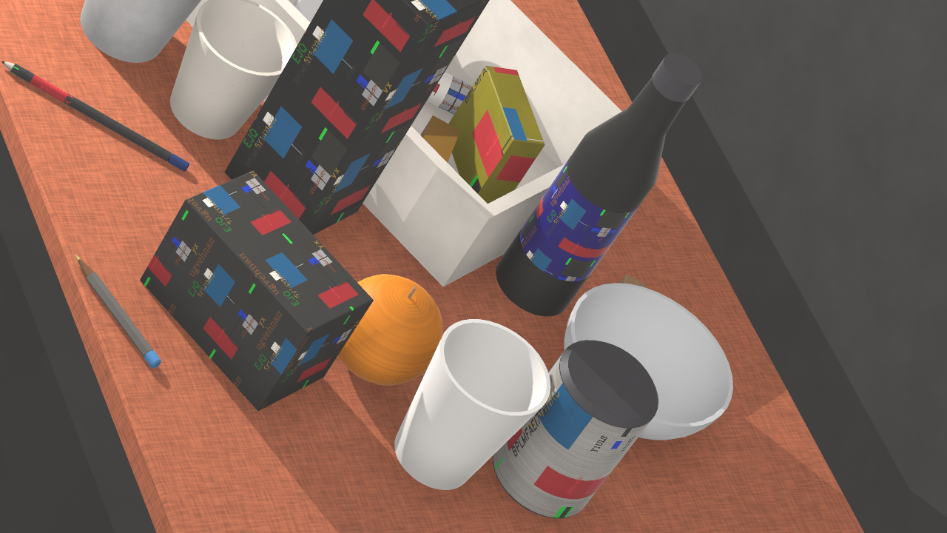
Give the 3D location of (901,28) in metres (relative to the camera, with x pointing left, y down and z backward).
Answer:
(-0.343, -0.191, -2.408)

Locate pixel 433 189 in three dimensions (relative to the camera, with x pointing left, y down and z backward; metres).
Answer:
(0.029, -0.055, -2.131)

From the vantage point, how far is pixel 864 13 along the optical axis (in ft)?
8.016

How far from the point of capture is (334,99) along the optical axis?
6.710 feet

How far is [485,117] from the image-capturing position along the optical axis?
2.216 meters

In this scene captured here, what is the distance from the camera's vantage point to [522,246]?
2.160 meters

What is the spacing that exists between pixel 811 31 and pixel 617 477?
55.1 cm

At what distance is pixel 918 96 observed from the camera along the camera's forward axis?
94.17 inches

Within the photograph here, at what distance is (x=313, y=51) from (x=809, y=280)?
0.622 m

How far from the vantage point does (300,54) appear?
6.724ft

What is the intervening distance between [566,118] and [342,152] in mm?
279

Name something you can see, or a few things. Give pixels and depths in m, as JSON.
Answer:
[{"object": "box", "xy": [255, 289], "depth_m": 1.955}, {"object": "bottle", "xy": [595, 195], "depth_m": 2.101}]

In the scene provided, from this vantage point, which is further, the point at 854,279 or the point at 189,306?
the point at 854,279

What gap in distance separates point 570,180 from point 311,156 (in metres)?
0.185

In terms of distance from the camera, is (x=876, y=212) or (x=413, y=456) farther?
(x=876, y=212)

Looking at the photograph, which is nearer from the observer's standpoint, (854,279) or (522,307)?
(522,307)

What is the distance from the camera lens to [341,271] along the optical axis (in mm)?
1990

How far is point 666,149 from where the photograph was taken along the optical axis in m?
2.657
